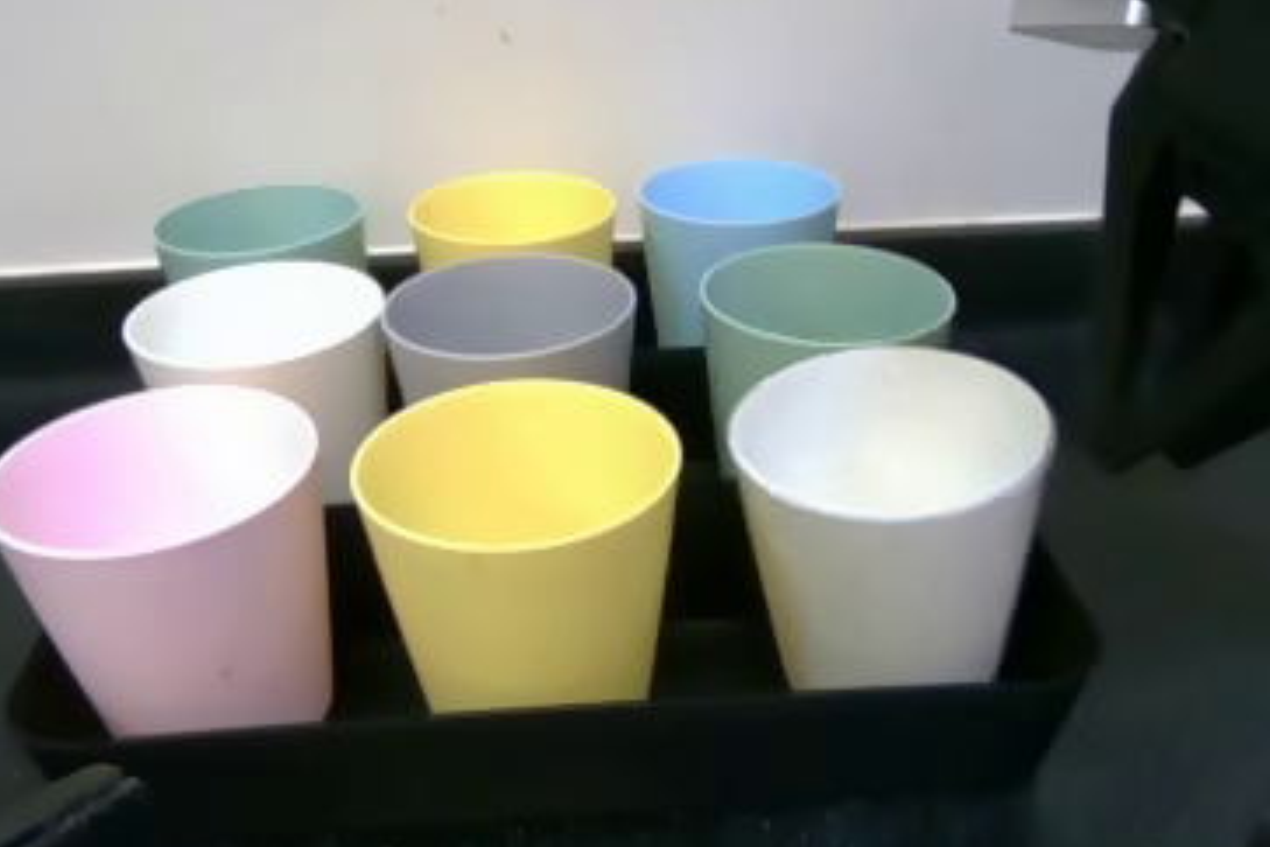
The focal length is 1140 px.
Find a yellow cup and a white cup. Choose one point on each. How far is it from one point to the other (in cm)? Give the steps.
Yellow cup: pixel (523, 470), depth: about 30.4 cm
White cup: pixel (886, 439), depth: about 28.2 cm
Offset in the image plane: about 9.3 cm
Depth offset = 30.4 - 28.2 = 2.2 cm
Distance = sqrt(offset in the image plane^2 + depth offset^2) = sqrt(9.3^2 + 2.2^2) = 9.6 cm
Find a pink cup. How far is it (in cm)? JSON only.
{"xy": [148, 505], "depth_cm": 29.8}
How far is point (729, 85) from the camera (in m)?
0.469
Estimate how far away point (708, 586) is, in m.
0.343
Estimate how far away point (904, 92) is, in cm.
47.3
